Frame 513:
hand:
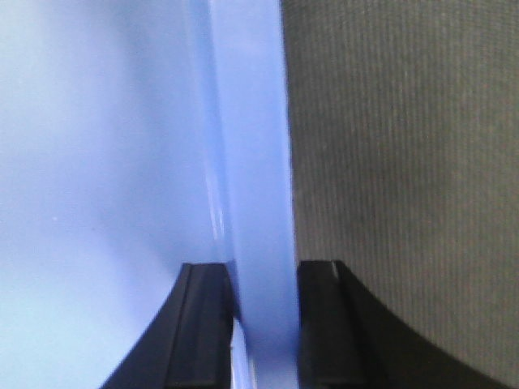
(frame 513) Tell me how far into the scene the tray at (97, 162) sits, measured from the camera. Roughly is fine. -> 13 centimetres
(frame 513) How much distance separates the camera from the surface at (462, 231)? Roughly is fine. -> 17 centimetres
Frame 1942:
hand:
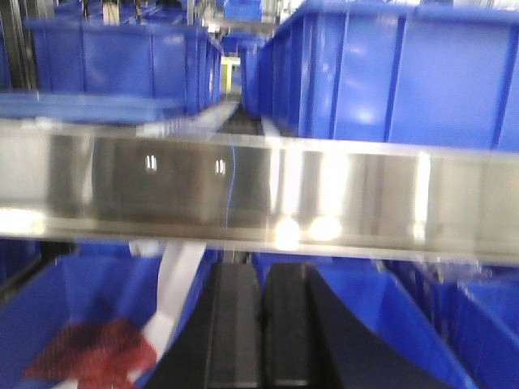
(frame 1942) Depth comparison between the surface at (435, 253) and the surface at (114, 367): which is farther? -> The surface at (114, 367)
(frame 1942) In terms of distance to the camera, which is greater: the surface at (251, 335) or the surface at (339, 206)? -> The surface at (339, 206)
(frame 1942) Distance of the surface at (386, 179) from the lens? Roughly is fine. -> 35 centimetres
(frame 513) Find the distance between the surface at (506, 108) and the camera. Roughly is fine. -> 16 centimetres
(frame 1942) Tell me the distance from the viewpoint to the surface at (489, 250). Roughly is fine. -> 37 centimetres
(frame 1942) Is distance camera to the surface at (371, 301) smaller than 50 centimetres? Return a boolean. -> False
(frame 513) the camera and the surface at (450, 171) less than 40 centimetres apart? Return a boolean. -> True
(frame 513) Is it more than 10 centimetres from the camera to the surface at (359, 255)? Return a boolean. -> True
